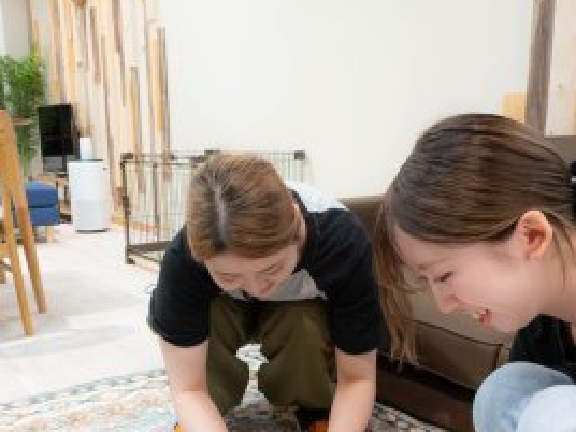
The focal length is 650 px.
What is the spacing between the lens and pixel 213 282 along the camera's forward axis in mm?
1331

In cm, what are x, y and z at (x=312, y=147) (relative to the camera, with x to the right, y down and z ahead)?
(9, -32, 317)

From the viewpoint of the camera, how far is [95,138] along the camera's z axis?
18.1 ft

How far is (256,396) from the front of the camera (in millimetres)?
1871

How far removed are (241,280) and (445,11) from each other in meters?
1.65

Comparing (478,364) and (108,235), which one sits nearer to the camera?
(478,364)

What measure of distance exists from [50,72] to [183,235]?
568 centimetres

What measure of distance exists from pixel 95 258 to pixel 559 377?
3387mm

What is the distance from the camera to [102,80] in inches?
204

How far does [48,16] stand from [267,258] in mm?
5878

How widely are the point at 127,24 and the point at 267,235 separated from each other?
396 cm

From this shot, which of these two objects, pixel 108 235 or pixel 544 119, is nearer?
pixel 544 119

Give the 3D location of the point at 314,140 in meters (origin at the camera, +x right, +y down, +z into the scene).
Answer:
(0.10, -0.35, 3.16)

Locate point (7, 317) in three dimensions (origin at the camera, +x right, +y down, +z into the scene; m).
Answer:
(-1.26, 0.45, 2.70)

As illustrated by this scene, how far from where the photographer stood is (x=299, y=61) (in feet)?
10.5

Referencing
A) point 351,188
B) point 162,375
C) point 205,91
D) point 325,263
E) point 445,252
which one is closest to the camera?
point 445,252

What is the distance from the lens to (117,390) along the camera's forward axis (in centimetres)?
192

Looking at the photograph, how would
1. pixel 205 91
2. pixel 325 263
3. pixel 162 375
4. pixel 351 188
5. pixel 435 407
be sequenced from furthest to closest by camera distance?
pixel 205 91
pixel 351 188
pixel 162 375
pixel 435 407
pixel 325 263

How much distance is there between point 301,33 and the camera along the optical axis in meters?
3.16

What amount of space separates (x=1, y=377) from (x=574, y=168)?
6.20ft

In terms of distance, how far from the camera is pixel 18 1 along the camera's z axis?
6.56m

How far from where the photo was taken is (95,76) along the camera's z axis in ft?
17.4
